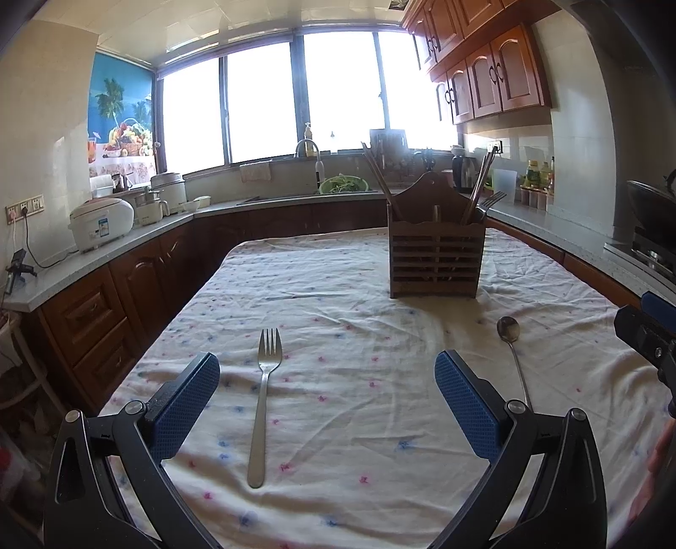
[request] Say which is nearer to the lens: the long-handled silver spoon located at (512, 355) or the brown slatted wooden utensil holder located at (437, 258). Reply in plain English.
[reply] The long-handled silver spoon, by the look of it.
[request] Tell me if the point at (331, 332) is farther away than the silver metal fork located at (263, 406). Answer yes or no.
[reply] yes
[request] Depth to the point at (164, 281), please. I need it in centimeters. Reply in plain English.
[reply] Its depth is about 110.0 centimetres.
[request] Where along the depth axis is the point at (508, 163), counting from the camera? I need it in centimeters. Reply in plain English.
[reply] Around 123.5 centimetres.
